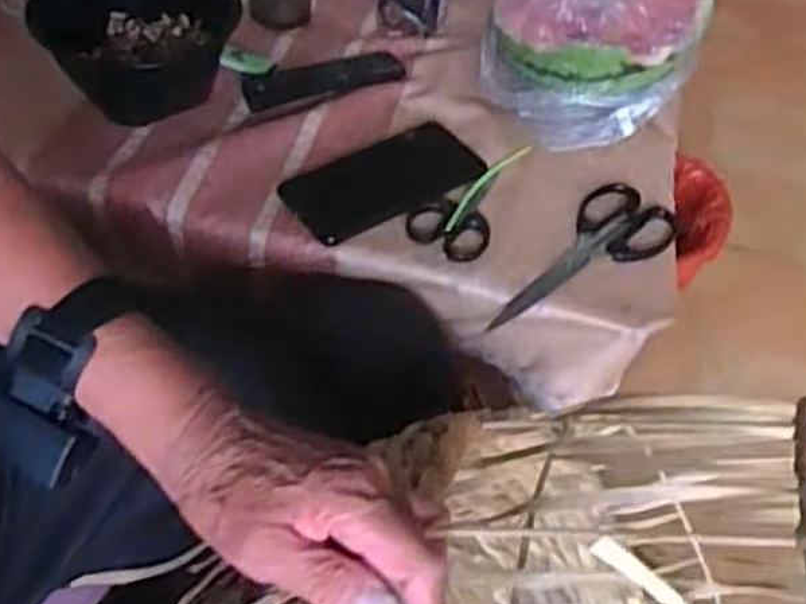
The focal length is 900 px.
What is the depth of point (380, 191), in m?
0.727
